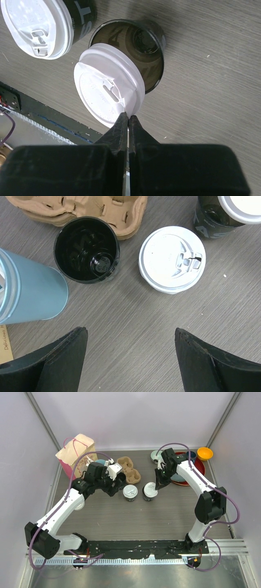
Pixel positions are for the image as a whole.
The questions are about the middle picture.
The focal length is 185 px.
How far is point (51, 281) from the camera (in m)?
0.301
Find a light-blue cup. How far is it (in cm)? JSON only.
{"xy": [26, 288], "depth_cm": 23.3}
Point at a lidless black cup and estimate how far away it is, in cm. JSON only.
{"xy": [87, 250], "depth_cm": 31.5}
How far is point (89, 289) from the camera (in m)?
0.352
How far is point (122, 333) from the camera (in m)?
0.348
